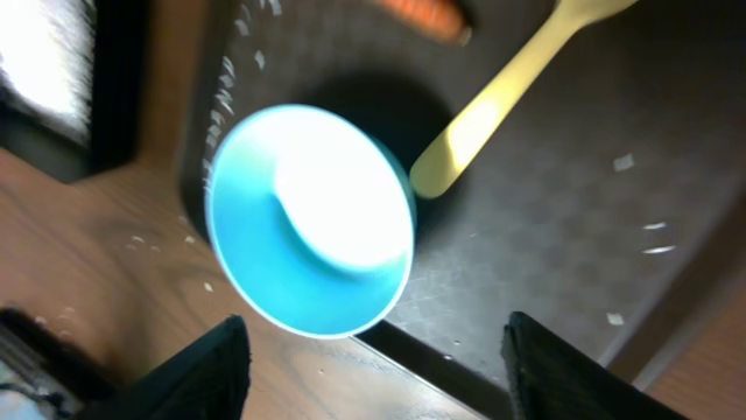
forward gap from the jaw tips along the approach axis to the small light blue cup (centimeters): 10.7
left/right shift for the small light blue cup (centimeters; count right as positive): -2.7
